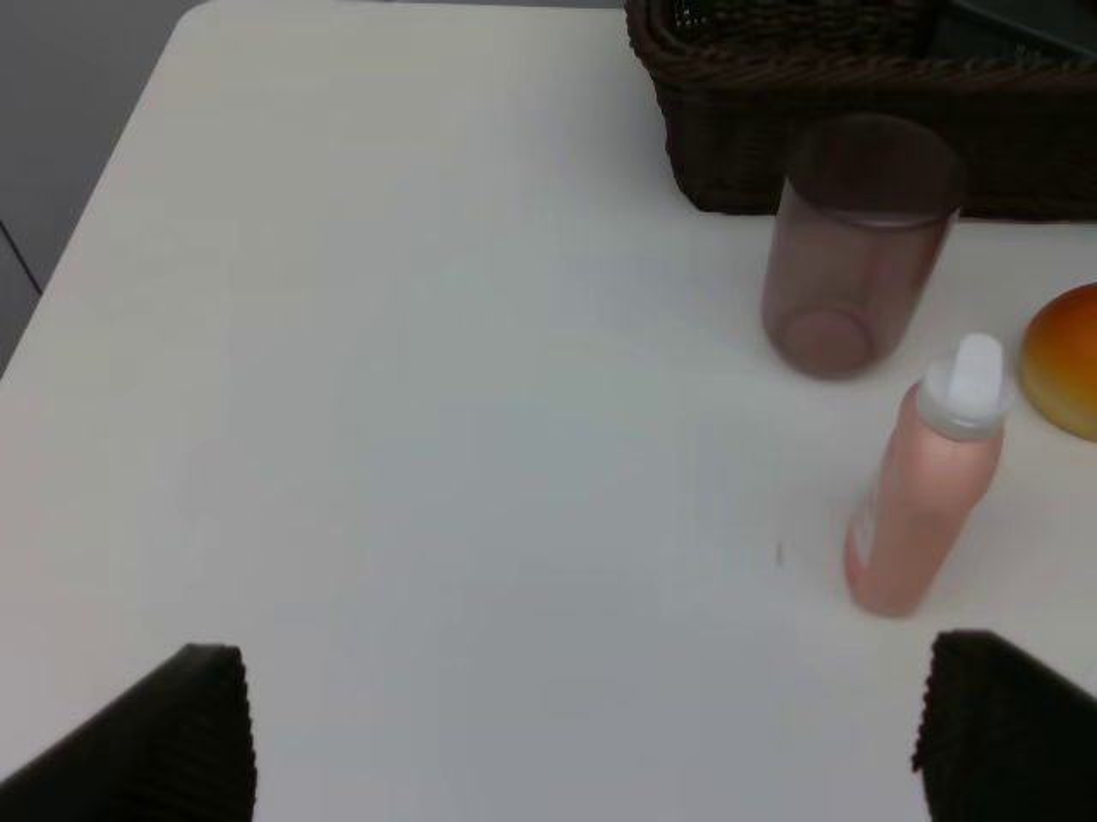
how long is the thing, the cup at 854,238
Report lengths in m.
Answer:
0.112 metres.
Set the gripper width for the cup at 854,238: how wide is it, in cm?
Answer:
6.2 centimetres.
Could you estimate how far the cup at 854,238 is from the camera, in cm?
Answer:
39.4 centimetres.
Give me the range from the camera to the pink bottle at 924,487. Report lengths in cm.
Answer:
33.6 centimetres.
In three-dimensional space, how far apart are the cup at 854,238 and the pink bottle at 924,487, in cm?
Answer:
10.7 centimetres.
